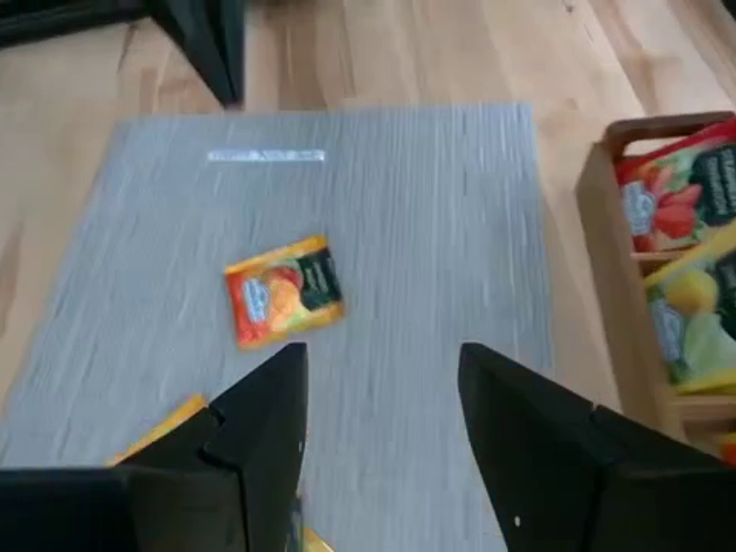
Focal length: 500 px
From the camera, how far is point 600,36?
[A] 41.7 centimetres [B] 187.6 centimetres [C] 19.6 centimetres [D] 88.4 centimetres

A

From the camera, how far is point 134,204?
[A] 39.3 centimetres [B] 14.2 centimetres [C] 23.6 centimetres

A

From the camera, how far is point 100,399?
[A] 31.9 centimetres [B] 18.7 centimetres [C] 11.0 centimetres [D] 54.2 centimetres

A

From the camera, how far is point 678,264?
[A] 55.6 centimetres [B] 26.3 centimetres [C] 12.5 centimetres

B

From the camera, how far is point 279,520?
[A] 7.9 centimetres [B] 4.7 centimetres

A

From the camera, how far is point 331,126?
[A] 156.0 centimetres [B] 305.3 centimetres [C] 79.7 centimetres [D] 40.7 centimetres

D

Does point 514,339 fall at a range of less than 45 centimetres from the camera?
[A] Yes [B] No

A

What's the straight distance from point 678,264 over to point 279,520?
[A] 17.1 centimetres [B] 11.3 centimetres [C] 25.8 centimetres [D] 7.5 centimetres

C

